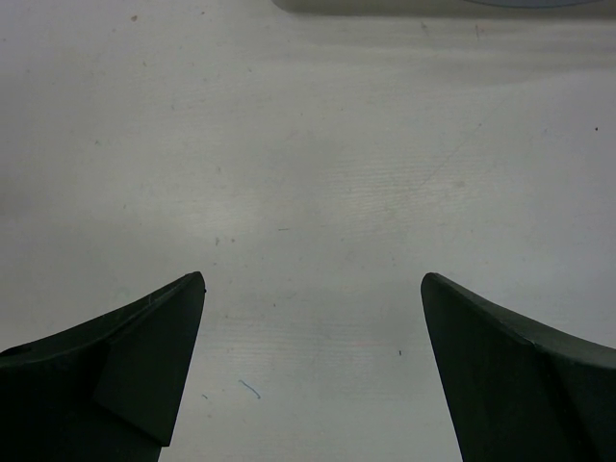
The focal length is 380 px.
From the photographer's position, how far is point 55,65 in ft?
1.241

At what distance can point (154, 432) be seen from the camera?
0.344ft

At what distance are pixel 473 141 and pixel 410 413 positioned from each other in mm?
228

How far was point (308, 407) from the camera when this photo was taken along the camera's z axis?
325 mm

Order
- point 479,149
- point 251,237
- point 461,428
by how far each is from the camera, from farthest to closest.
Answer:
point 251,237, point 479,149, point 461,428

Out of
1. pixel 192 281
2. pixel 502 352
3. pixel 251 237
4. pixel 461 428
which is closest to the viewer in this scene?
pixel 502 352

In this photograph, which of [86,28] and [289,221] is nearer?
[289,221]

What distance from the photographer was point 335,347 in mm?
321

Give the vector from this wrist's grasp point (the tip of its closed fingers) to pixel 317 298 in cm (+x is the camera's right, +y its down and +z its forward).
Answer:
(0.3, 3.5, 17.5)

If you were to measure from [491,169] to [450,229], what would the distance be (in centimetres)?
5.7

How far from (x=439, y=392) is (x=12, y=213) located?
44.7 centimetres

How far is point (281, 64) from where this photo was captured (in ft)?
1.094

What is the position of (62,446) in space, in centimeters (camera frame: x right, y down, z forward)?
(-4.8, 3.9, 7.0)

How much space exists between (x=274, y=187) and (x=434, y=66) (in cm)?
16.6

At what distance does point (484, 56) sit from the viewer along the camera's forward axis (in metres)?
0.301

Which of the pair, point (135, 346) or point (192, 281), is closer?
point (135, 346)

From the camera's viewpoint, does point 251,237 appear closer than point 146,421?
No

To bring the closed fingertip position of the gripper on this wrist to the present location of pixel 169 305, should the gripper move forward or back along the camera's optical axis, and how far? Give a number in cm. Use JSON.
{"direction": "back", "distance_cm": 3.5}

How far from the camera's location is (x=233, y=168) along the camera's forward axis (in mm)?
341

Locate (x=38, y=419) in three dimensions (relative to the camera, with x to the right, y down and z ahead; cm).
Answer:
(-4.6, 3.0, 6.2)

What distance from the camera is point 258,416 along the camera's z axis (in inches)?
13.13

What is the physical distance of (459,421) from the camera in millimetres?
113

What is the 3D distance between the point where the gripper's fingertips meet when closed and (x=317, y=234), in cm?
17.7

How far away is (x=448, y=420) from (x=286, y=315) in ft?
0.516

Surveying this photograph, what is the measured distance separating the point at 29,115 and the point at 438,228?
41.7 centimetres

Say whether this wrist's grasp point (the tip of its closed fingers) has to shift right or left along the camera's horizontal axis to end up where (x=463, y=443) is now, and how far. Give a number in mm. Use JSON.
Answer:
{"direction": "right", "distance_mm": 45}

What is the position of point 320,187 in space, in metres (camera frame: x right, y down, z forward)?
(0.004, -0.043, 0.326)
